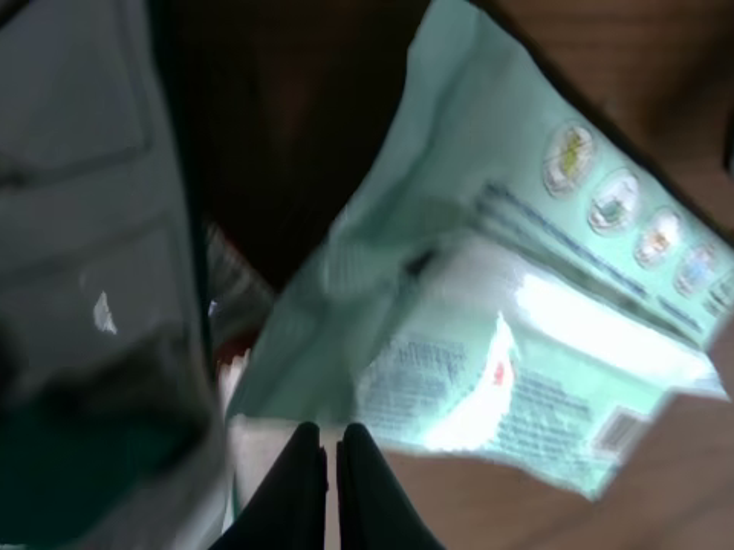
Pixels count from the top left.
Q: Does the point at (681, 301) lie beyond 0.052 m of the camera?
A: Yes.
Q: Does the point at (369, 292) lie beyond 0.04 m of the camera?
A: Yes.
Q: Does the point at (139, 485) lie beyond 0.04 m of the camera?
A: Yes.
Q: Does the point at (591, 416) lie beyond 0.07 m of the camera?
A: Yes.
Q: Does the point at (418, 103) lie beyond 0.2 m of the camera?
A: No.
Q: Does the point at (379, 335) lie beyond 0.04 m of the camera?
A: Yes.
